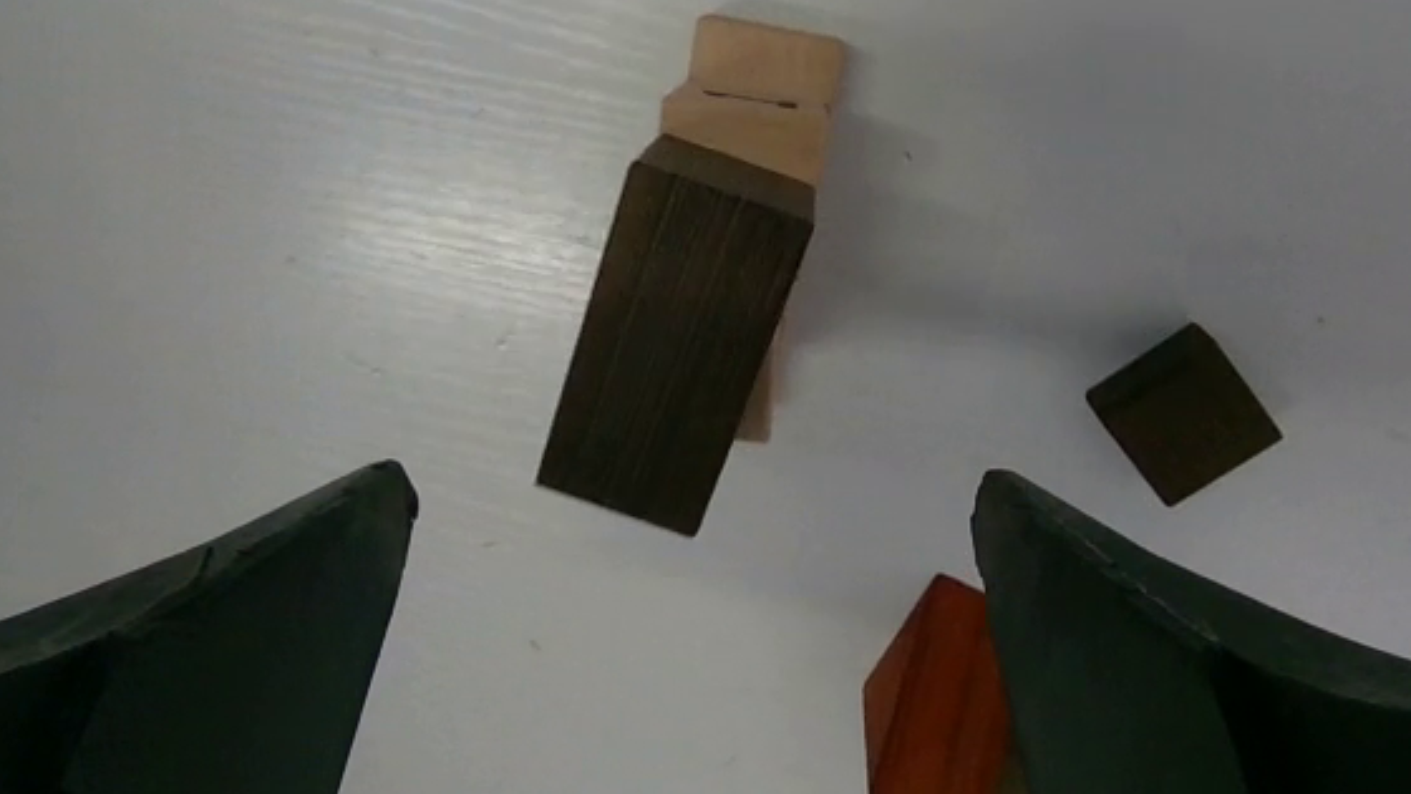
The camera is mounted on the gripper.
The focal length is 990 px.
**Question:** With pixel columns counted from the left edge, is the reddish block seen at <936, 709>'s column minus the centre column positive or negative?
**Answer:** Positive

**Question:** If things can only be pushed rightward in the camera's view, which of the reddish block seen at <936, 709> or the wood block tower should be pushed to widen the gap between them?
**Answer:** The reddish block

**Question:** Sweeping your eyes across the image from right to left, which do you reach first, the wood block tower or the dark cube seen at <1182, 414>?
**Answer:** The dark cube

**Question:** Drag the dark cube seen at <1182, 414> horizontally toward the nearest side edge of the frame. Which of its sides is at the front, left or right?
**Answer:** Right

